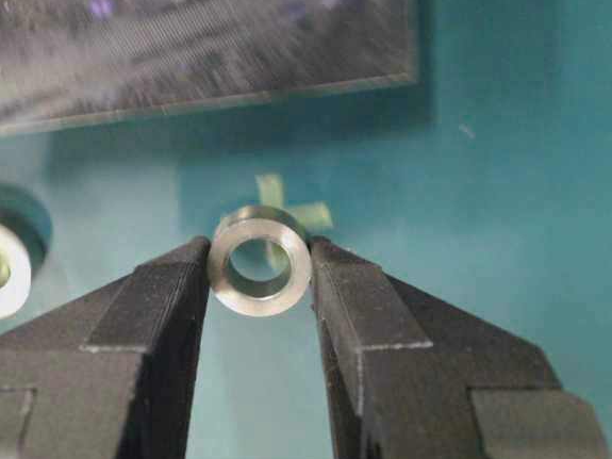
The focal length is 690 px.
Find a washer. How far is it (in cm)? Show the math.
Location: (261, 298)
Edges: (259, 206), (259, 316)
Apparent size = 316 - 206 = 110 px
Real size ≈ 2.5 cm
Distance from the camera = focal length · real size / apparent size = 690 · 2.5 / 110 = 15.7 cm
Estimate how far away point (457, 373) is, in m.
0.08
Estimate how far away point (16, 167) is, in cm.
16.6
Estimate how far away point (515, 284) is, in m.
0.18
